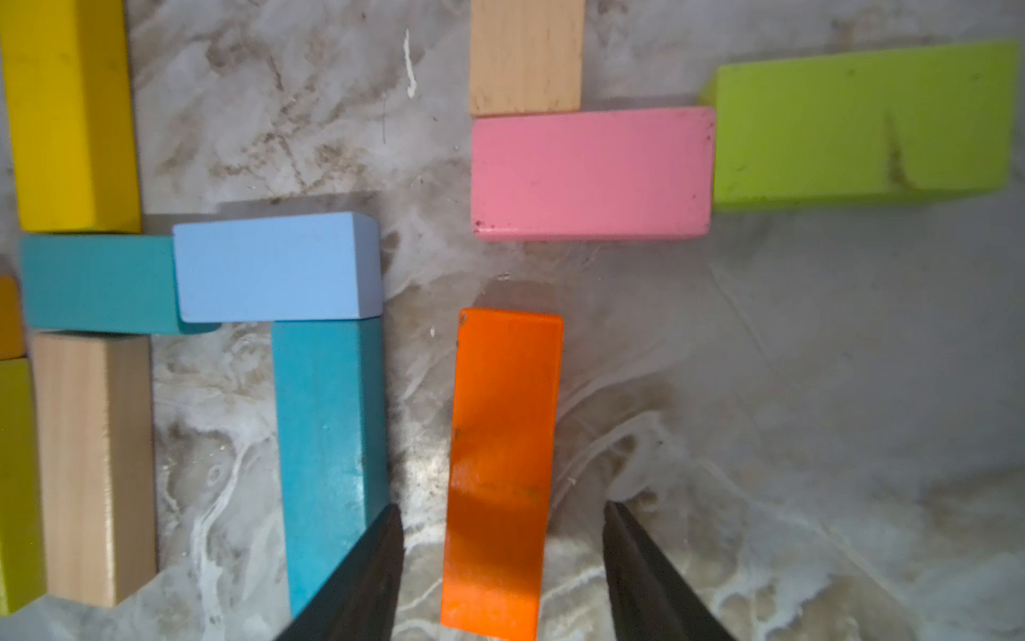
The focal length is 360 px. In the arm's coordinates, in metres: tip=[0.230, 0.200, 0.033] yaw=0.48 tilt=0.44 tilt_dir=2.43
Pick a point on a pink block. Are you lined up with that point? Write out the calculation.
Pink block: pixel (590, 175)
Going straight down, the gripper lands at: (511, 509)
Offset right in the picture ≈ 0.020 m
Offset up in the picture ≈ 0.084 m
Picture right, in the arm's axes = (cos(yaw), sin(yaw)) = (cos(0.48), sin(0.48)) = (0.887, 0.462)
Picture up, in the arm's axes = (-sin(yaw), cos(yaw)) = (-0.462, 0.887)
Move = offset right × picture right + offset up × picture up = 0.020 × (0.887, 0.462) + 0.084 × (-0.462, 0.887) = (-0.021, 0.084) m
Goal = tip + move = (0.230, 0.200) + (-0.021, 0.084) = (0.209, 0.284) m
Length of the move = √((-0.021)² + 0.084²) = 0.087 m
Lined up (within 0.02 m)? 0.087 ≥ 0.02, so no
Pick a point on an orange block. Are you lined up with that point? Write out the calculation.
Orange block: pixel (502, 444)
Going straight down, the gripper lands at: (511, 509)
Offset right in the picture ≈ -0.002 m
Offset up in the picture ≈ 0.017 m
Picture right, in the arm's axes = (cos(yaw), sin(yaw)) = (cos(0.48), sin(0.48)) = (0.887, 0.462)
Picture up, in the arm's axes = (-sin(yaw), cos(yaw)) = (-0.462, 0.887)
Move = offset right × picture right + offset up × picture up = -0.002 × (0.887, 0.462) + 0.017 × (-0.462, 0.887) = (-0.010, 0.014) m
Goal = tip + move = (0.230, 0.200) + (-0.010, 0.014) = (0.220, 0.214) m
Length of the move = √((-0.010)² + 0.014²) = 0.017 m
Lined up (within 0.02 m)? 0.017 < 0.02, so yes
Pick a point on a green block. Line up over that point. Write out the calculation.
Green block: pixel (860, 124)
Going straight down, the gripper lands at: (511, 509)
Offset right in the picture ≈ 0.081 m
Offset up in the picture ≈ 0.093 m
Picture right, in the arm's axes = (cos(yaw), sin(yaw)) = (cos(0.48), sin(0.48)) = (0.887, 0.462)
Picture up, in the arm's axes = (-sin(yaw), cos(yaw)) = (-0.462, 0.887)
Move = offset right × picture right + offset up × picture up = 0.081 × (0.887, 0.462) + 0.093 × (-0.462, 0.887) = (0.029, 0.120) m
Goal = tip + move = (0.230, 0.200) + (0.029, 0.120) = (0.259, 0.320) m
Length of the move = √(0.029² + 0.120²) = 0.123 m
Lined up before the move (within 0.02 m)? 0.123 ≥ 0.02, so no
